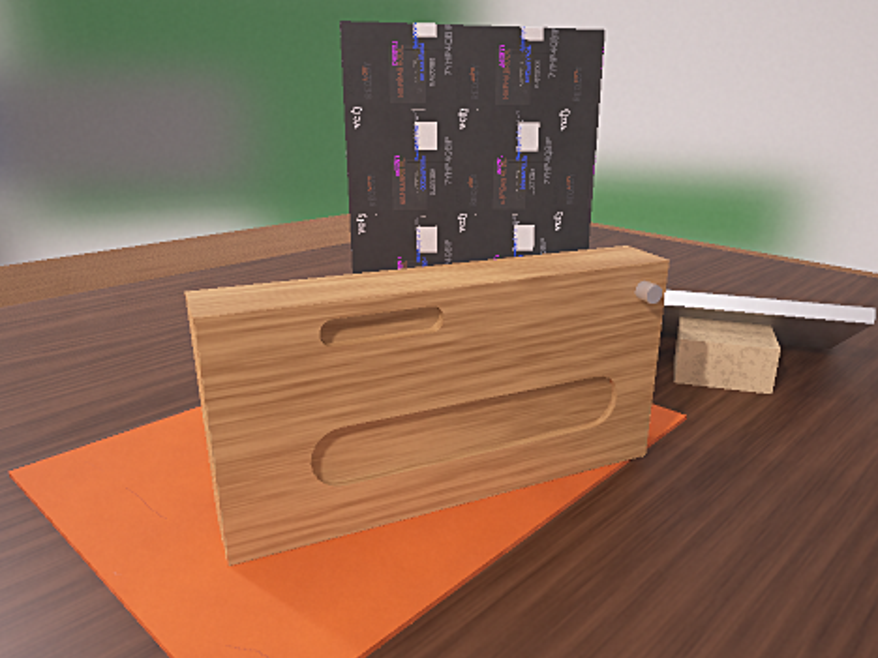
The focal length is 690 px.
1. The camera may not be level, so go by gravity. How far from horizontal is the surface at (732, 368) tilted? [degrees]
90 degrees
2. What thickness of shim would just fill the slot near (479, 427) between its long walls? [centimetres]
3 cm
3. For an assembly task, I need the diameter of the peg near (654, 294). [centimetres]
1 cm
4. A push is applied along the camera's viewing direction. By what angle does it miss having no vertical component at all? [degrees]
20 degrees
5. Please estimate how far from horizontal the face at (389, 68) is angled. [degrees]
90 degrees
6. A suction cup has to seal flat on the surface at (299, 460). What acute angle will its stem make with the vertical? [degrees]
90 degrees
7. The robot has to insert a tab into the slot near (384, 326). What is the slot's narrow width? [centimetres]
1 cm
